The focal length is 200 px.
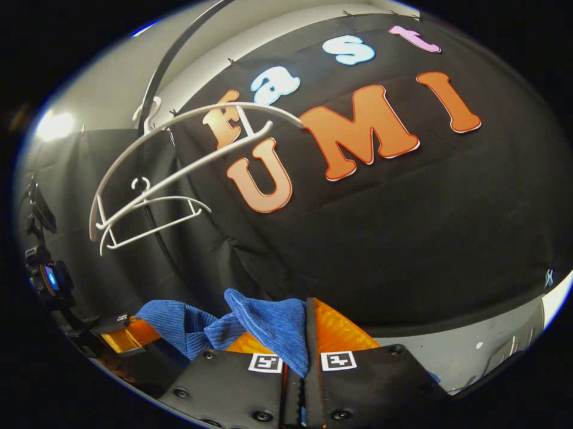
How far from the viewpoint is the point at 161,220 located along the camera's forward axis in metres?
0.879

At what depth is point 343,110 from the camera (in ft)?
1.970

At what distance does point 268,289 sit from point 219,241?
1.458 feet

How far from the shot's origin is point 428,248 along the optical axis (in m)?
0.607

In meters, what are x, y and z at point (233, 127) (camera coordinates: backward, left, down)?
(-0.813, 0.261, -0.479)

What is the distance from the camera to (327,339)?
81 millimetres

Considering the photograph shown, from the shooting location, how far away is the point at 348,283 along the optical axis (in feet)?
2.737

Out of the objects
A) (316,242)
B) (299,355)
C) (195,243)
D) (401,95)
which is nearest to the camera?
(299,355)

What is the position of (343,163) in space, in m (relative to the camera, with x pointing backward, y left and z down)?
(-0.662, -0.208, -0.216)

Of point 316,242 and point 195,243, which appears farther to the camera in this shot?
point 195,243

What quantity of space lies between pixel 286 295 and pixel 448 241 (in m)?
0.923

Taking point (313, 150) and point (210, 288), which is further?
point (210, 288)

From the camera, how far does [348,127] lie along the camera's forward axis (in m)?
0.612

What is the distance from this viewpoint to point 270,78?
678mm

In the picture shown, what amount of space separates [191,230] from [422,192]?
1.138m

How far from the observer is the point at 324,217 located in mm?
766

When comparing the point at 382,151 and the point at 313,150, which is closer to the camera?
the point at 382,151

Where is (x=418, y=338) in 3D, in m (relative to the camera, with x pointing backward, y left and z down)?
(-0.735, -0.824, 0.900)

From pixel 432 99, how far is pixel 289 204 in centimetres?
80.0

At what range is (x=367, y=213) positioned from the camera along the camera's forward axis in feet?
2.243

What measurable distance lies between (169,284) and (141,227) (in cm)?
34.6

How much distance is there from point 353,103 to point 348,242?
63.8 cm

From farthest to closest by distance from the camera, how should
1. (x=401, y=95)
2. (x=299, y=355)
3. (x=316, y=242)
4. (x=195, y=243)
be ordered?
(x=195, y=243)
(x=316, y=242)
(x=401, y=95)
(x=299, y=355)
